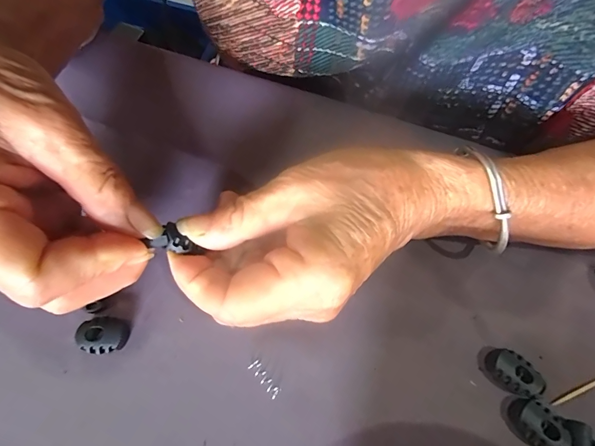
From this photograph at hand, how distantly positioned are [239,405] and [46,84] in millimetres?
156

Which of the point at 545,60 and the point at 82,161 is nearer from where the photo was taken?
the point at 82,161

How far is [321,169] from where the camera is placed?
146 mm

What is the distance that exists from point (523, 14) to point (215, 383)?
22.4cm

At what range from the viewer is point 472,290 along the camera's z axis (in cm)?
19.4

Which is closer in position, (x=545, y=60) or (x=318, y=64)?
(x=545, y=60)

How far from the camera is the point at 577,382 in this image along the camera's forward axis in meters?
0.181

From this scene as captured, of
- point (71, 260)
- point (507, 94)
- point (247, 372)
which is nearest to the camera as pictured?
point (71, 260)

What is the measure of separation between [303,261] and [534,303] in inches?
5.64

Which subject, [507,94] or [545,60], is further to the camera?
[507,94]

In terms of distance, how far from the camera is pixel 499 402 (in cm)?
17.4

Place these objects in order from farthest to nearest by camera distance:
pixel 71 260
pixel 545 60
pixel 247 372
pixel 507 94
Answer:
pixel 507 94
pixel 545 60
pixel 247 372
pixel 71 260

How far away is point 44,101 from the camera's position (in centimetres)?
11.5

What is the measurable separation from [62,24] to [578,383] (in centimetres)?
33.3

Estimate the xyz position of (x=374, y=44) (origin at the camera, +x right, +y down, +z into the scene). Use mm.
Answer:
(45, -107, 211)

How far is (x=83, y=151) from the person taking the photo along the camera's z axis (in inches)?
4.78

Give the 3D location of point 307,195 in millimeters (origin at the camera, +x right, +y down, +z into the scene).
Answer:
(3, -11, 142)

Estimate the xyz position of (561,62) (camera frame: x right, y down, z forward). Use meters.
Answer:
(0.131, -0.081, 0.186)

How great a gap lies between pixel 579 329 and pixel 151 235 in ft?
0.717

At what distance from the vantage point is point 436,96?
22.6cm

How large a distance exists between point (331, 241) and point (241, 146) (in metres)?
0.114

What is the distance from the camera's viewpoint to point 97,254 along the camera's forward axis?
0.120 metres

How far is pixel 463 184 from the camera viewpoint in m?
0.157
